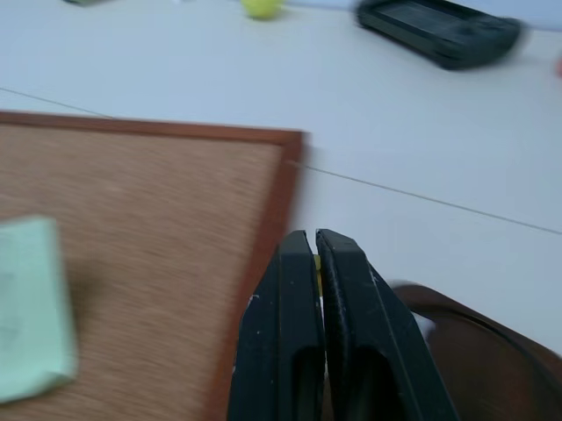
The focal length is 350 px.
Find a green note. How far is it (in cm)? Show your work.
Pixel: (38, 346)
Edge pixels: (38, 217), (38, 393)
Span in the image = 393 - 217 = 176 px
Real span: about 7.6 cm
Distance = focal length * real span / span in the image = 350 * 7.6 / 176 = 15.1 cm
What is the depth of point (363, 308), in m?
0.07
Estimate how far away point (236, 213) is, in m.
0.20
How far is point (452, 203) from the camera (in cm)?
21.6
